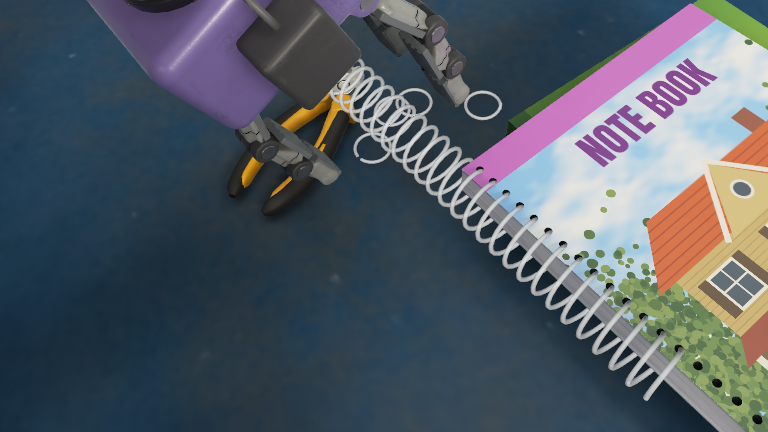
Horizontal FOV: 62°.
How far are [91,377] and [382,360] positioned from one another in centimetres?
19.0

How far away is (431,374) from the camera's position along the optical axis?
403 millimetres

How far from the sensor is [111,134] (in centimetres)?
52.1

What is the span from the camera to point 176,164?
0.50 m

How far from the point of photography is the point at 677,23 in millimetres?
401

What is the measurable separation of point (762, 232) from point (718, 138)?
6.0cm

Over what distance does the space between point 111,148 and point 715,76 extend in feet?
1.43

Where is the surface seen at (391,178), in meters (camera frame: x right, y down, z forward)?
(0.006, -0.028, 0.481)

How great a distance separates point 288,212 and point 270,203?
0.02 meters

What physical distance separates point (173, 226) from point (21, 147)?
160mm

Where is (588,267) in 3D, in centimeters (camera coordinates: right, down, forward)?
(10.2, 2.6, 32.0)

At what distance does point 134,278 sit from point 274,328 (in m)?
0.11

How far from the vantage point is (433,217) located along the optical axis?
0.46 m

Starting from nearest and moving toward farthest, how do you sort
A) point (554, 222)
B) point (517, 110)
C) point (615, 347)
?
point (554, 222)
point (615, 347)
point (517, 110)

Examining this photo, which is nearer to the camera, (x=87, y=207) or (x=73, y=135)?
(x=87, y=207)

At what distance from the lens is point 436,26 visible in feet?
1.01

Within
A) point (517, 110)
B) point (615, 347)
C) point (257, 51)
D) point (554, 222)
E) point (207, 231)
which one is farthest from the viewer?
point (517, 110)

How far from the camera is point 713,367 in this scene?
0.29 meters

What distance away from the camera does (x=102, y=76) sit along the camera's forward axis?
21.87 inches

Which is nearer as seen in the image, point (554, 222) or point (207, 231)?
point (554, 222)

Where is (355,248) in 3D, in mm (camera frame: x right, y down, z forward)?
(-20, 23, 453)

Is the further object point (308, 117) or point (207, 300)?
point (308, 117)

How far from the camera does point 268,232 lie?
46.4 cm
